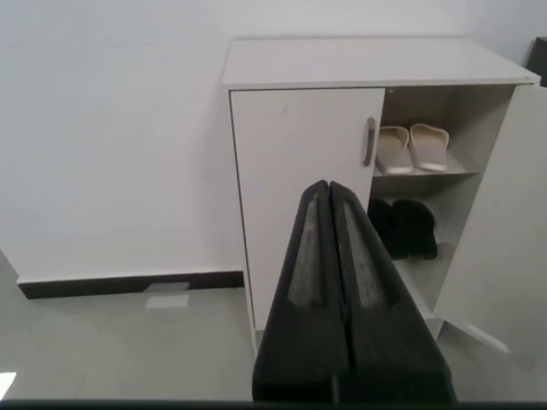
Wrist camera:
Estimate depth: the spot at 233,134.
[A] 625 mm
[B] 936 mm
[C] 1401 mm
[A] 625 mm

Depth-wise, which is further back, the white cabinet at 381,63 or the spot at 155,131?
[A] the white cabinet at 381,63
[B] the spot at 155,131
[B] the spot at 155,131

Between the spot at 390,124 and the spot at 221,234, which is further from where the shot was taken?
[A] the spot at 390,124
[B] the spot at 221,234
[B] the spot at 221,234

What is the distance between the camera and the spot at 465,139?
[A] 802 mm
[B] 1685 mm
[A] 802 mm

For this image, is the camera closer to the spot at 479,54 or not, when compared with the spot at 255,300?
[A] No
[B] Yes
[B] Yes

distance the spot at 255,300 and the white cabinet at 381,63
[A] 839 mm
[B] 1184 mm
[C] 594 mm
[C] 594 mm

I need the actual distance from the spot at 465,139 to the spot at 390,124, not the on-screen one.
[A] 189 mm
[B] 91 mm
[A] 189 mm

